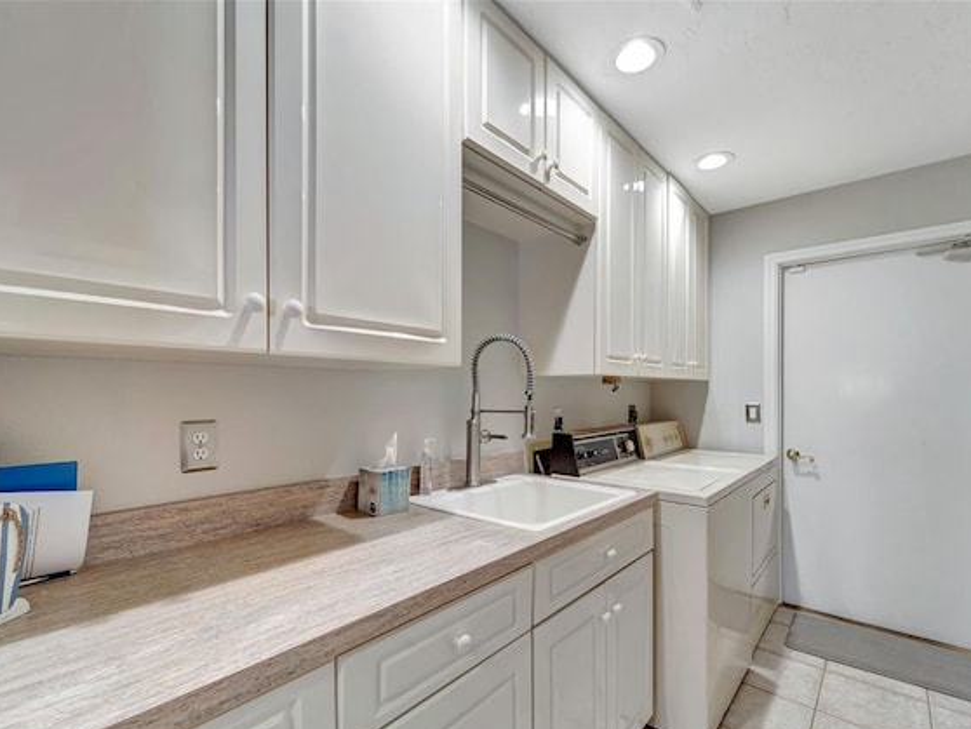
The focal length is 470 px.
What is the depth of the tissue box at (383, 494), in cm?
133.0
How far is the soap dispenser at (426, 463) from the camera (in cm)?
153.8
